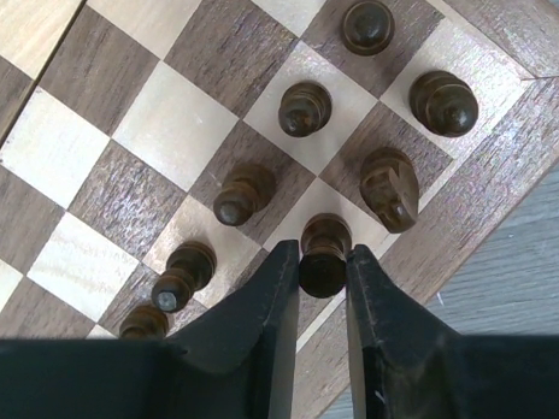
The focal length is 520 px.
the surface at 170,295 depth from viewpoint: 0.154 meters.
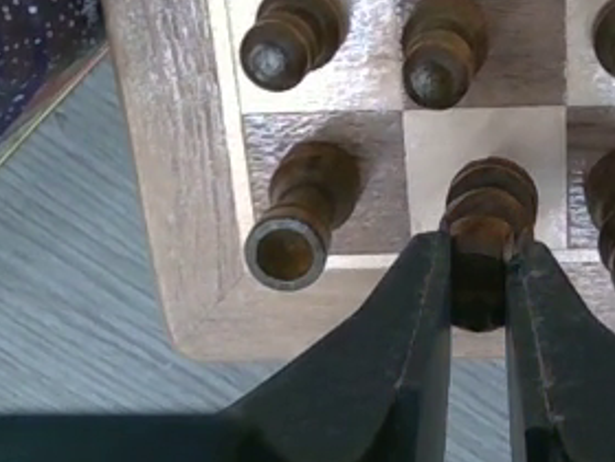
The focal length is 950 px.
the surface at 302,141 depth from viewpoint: 0.183 meters.
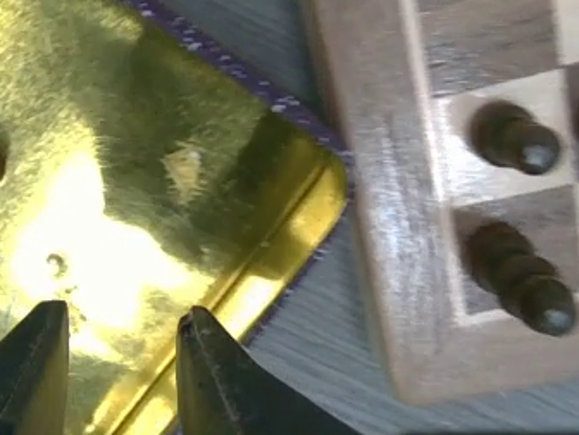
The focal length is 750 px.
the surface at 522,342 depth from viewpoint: 0.217 meters.
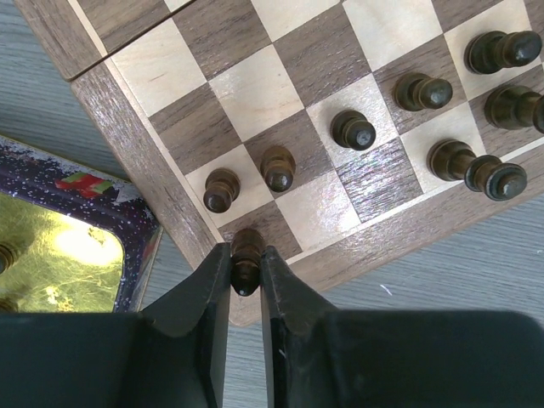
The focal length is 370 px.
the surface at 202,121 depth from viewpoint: 0.158 meters.
